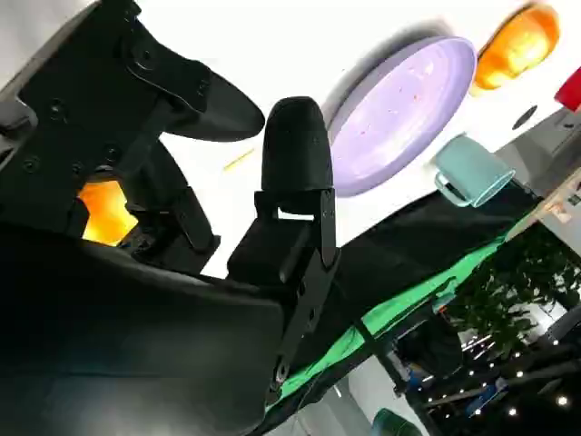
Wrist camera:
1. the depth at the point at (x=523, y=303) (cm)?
353.5 cm
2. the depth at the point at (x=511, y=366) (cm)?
484.8 cm
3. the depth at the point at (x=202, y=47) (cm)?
20.3 cm
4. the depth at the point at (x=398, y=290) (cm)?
93.6 cm
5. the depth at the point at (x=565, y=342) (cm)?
456.1 cm
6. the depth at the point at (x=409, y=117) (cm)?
40.3 cm
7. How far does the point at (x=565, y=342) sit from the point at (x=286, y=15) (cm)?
586.3 cm
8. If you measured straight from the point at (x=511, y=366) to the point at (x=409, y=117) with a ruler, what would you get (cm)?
571.3 cm
